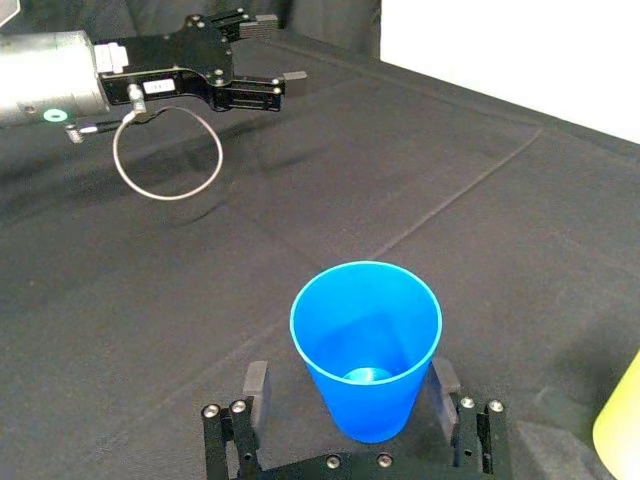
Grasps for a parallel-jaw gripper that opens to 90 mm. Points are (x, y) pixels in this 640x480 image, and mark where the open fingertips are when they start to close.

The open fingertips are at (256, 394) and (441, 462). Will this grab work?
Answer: No

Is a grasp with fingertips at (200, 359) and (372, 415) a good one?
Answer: No

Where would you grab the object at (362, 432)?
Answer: [[275, 346], [457, 355]]

